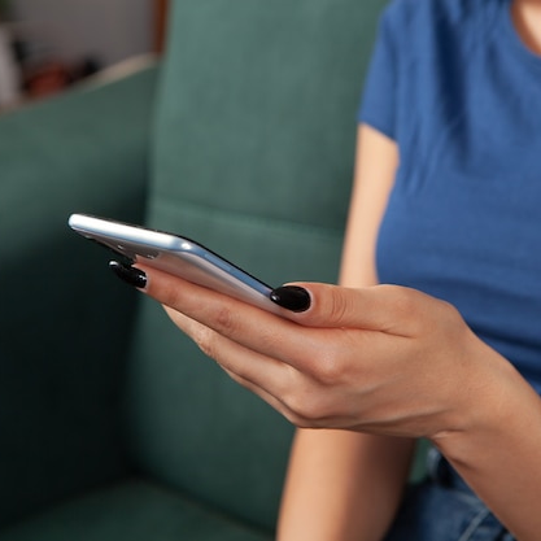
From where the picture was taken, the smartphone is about 28.4 inches away.
